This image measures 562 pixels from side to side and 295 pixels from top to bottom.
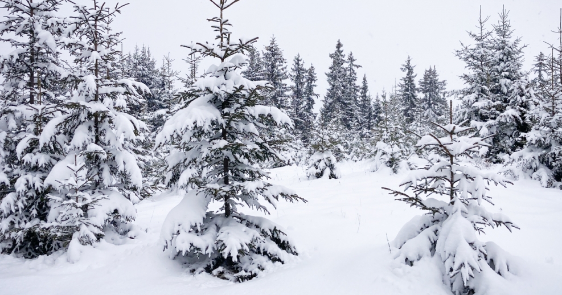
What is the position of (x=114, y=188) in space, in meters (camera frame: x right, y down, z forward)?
(-4.18, 1.02, 7.39)

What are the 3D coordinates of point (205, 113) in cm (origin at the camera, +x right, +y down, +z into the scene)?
(-125, -58, 481)

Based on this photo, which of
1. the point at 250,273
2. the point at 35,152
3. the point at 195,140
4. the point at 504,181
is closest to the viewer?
the point at 504,181

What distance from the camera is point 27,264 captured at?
638 centimetres

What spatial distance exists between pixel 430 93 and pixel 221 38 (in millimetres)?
41946

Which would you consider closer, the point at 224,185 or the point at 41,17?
the point at 224,185

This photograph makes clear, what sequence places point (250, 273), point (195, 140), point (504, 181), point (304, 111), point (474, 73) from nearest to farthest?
point (504, 181)
point (250, 273)
point (195, 140)
point (474, 73)
point (304, 111)

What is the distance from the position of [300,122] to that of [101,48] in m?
28.8

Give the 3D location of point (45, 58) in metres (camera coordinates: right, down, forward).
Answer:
(-6.49, -2.46, 8.02)

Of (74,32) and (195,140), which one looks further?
(74,32)

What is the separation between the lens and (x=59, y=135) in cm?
706

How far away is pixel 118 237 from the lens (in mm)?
7337

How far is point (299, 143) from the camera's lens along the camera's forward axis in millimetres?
26873

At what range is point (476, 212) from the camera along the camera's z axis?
385cm

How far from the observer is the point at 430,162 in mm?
5515

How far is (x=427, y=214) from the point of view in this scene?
4.30 meters

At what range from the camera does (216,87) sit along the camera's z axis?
4.95 meters

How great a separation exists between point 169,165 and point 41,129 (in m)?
4.81

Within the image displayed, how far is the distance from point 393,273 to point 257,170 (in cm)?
275

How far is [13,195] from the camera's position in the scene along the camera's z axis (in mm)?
6924

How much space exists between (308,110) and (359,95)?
10751mm

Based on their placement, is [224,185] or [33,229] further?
[33,229]

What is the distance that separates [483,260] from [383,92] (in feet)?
91.2
